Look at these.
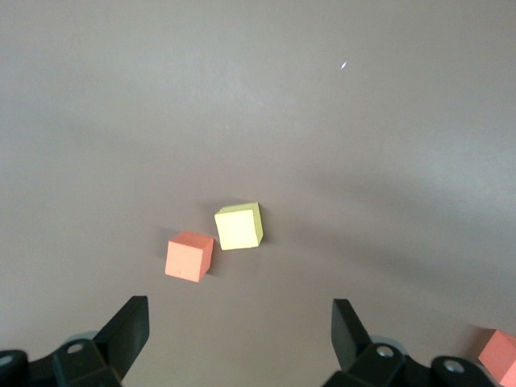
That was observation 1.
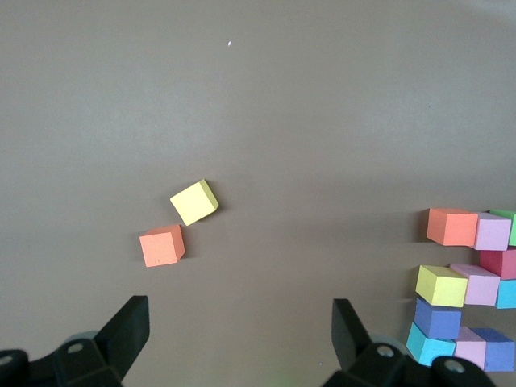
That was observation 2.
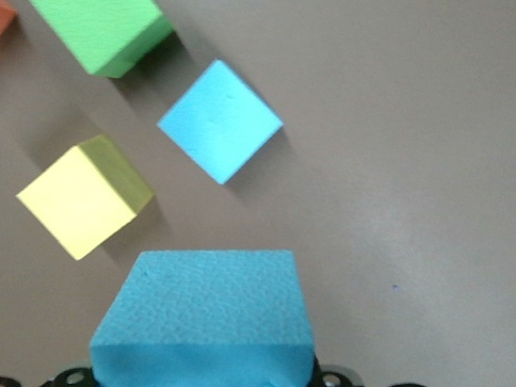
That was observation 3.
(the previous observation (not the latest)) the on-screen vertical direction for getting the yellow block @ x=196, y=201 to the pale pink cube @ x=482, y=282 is down
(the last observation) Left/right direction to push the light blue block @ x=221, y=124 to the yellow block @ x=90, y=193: left.
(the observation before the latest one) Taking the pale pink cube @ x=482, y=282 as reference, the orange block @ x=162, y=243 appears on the left side in the photo.
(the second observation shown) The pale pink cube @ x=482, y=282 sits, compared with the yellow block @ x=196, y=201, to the right in the photo.
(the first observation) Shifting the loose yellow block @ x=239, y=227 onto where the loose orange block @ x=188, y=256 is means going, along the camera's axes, 0.084 m left, 0.050 m down and 0.020 m forward.
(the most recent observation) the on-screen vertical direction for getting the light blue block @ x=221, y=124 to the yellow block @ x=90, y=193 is down
